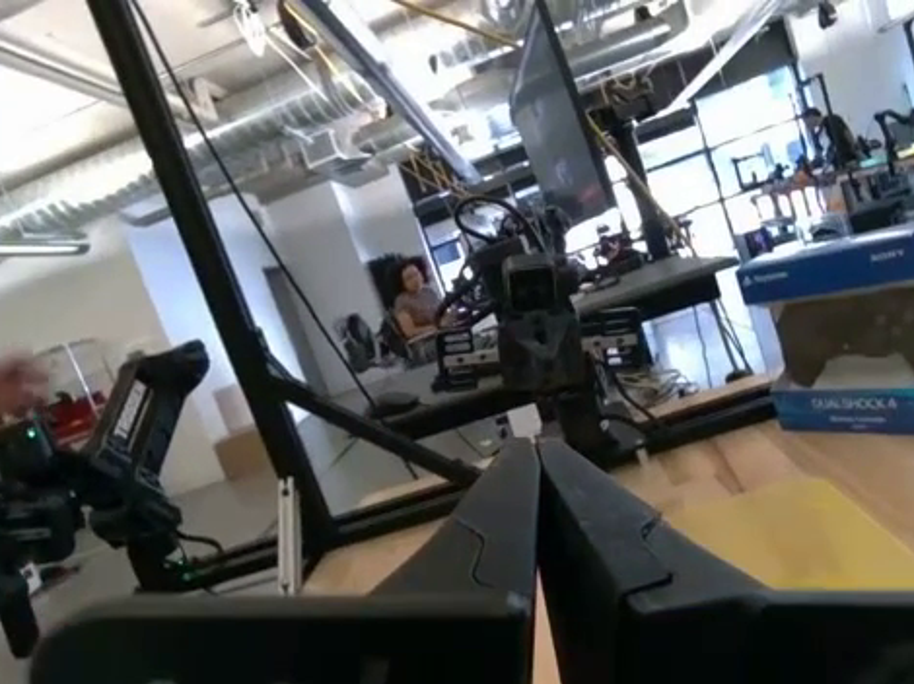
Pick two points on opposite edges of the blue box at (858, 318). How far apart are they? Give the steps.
Real size ~ 18.7 cm
Edges: (842, 242), (883, 431)
Size in pixels = sqrt((883 - 842)**2 + (431 - 242)**2) = 193 px
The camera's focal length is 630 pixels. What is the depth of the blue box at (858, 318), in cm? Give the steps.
Depth = focal length * real size / size in pixels = 630 * 18.7 / 193 = 61.0 cm
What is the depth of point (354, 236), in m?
5.518
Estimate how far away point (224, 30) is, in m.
4.089
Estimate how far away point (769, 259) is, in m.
0.639
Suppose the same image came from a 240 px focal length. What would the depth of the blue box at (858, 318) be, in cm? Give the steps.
Depth = focal length * real size / size in pixels = 240 * 18.7 / 193 = 23.3 cm
